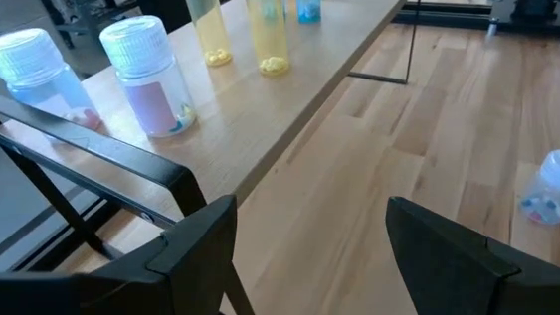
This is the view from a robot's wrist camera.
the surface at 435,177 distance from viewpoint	33.3 cm
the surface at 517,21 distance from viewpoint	52.8 cm
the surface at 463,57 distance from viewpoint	50.7 cm
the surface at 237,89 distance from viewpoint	22.7 cm
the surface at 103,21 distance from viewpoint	321.2 cm
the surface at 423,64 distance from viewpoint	50.8 cm
